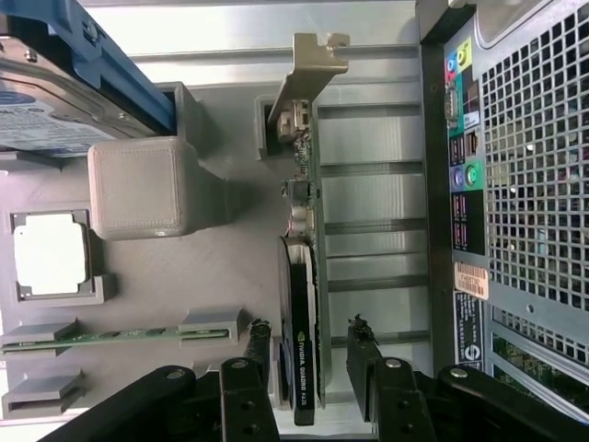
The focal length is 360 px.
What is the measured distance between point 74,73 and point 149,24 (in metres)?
0.160

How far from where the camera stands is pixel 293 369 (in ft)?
0.565

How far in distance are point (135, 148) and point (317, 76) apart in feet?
0.225

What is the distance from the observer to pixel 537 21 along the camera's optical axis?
5.88 inches

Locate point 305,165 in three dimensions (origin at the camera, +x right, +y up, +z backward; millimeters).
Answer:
(6, 30, -179)

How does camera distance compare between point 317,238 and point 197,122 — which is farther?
point 197,122

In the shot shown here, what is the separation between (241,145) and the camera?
0.241 metres

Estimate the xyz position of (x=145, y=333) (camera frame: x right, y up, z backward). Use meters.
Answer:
(-0.092, -0.067, -0.224)

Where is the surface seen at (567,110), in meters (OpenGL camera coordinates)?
(0.104, 0.043, -0.136)

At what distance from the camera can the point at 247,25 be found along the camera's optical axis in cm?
24.4

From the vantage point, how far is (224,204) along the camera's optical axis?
0.224 m

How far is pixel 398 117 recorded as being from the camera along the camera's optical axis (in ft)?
0.816

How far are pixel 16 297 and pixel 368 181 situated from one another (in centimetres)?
24.0

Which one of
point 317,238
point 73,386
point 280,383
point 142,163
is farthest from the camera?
point 73,386

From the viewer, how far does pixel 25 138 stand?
178mm

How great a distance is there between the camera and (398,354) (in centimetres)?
25.3

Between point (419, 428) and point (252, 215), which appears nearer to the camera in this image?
point (419, 428)

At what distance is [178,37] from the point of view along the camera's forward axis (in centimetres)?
24.3

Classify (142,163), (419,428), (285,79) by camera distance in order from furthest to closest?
1. (285,79)
2. (142,163)
3. (419,428)

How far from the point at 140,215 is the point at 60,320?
0.187 metres

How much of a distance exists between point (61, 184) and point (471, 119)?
0.256 meters

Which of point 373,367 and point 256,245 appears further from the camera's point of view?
point 256,245

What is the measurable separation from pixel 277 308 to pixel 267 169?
9.4 cm
